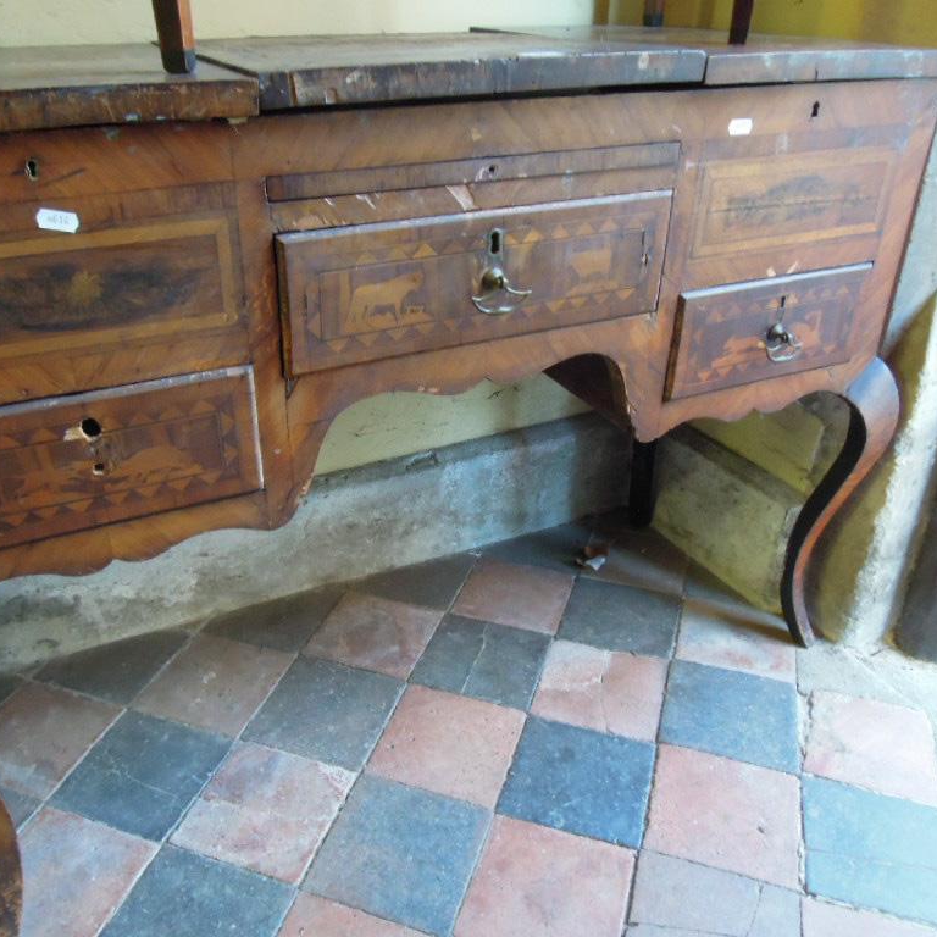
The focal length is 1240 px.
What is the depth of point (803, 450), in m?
1.99
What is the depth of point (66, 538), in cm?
131.2
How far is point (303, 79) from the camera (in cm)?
120.7
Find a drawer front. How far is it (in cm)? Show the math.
Pixel: (453, 270)
Edges: (283, 308), (663, 244)
Size in pixels = sqrt((663 - 283)^2 + (308 - 244)^2) = 385 px
Physical size ≈ 42.0 cm
Distance = focal length * physical size / size in pixels = 1240 * 42.0 / 385 = 135.3 cm
